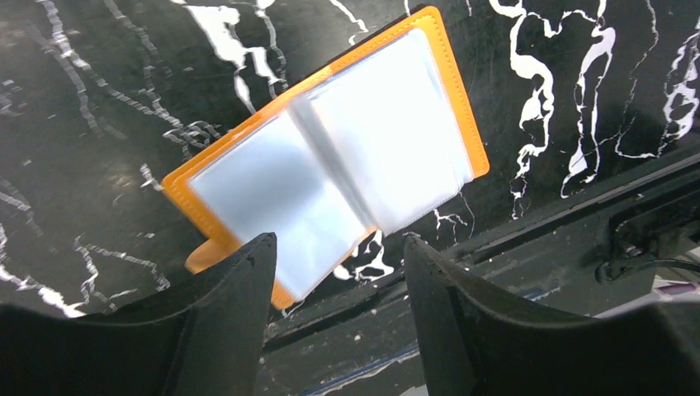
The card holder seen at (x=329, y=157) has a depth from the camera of 0.190 meters.
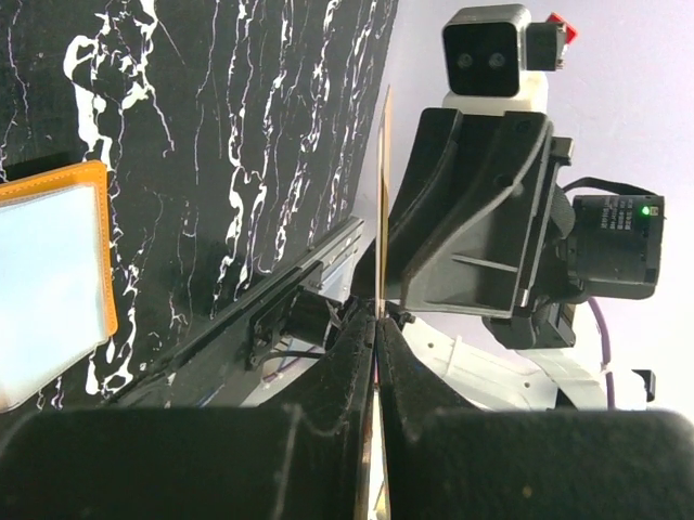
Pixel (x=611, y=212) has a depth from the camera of 0.272 meters.
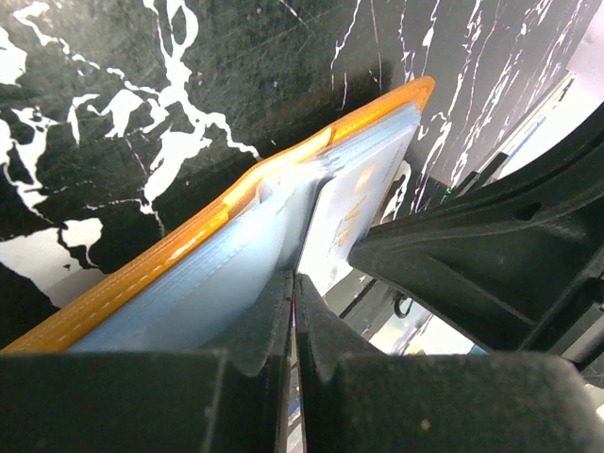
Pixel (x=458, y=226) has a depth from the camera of 0.157 meters.
